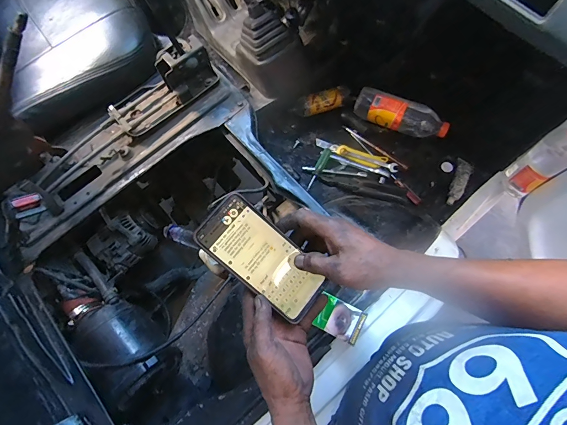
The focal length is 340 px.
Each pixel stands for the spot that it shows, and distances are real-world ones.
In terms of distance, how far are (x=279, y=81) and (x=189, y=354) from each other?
731 mm

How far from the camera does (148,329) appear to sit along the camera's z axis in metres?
0.704

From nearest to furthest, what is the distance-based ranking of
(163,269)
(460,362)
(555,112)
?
(460,362) → (555,112) → (163,269)

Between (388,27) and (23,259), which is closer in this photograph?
(23,259)

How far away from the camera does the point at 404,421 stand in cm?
30.2

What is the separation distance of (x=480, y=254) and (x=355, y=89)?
919 millimetres

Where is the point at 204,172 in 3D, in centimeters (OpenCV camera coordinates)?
(-24.7, -12.5, 105.1)

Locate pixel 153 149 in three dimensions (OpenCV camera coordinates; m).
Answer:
(-0.272, -0.132, 0.704)

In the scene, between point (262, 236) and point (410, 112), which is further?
point (410, 112)

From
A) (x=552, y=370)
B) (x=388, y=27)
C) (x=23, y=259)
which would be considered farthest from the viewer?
(x=388, y=27)

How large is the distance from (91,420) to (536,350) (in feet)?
2.031

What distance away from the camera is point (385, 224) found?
2.186 ft

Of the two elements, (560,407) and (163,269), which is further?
(163,269)

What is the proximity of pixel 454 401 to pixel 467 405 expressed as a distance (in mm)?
12

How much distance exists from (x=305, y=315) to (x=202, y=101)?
20.15 inches

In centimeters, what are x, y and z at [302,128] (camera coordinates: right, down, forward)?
(5.2, -23.2, 94.4)

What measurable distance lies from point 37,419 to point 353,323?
49.0cm

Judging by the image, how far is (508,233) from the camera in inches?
56.33

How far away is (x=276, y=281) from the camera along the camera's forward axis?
1.362ft

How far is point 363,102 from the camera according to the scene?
36.95 inches

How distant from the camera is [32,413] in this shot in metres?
0.490

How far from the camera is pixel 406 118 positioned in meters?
0.897

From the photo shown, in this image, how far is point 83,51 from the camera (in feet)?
2.235
